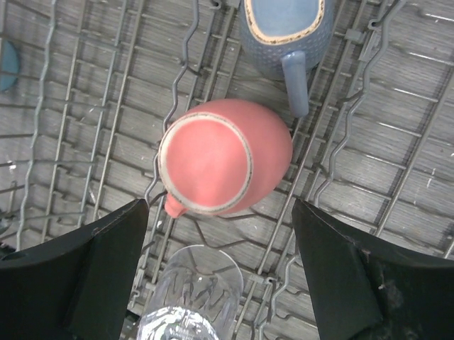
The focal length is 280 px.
I need to know whether the pink mug at [223, 159] is less than 1.5 centimetres from the hand's fingertips.
No
